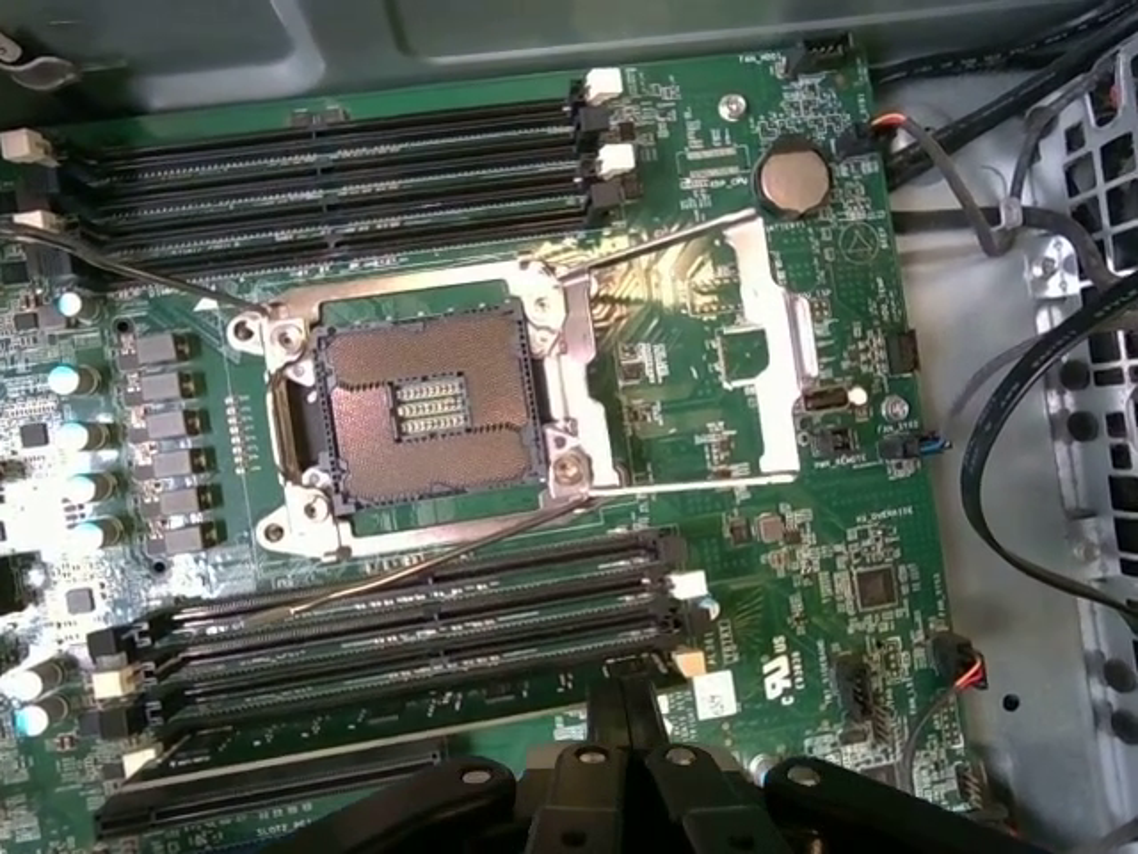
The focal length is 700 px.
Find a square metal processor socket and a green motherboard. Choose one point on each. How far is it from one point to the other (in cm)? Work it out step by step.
Square metal processor socket: pixel (429, 401), depth ≈ 19.8 cm
Green motherboard: pixel (352, 431), depth ≈ 19.5 cm
Difference across the image ≈ 2.2 cm
Depth difference = 19.8 - 19.5 = 0.3 cm
Total distance = √(difference across the image² + depth difference²) = √(2.2² + 0.3²) = 2.2 cm
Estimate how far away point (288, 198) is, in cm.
19.5
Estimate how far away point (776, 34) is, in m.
0.202
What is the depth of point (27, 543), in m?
0.189
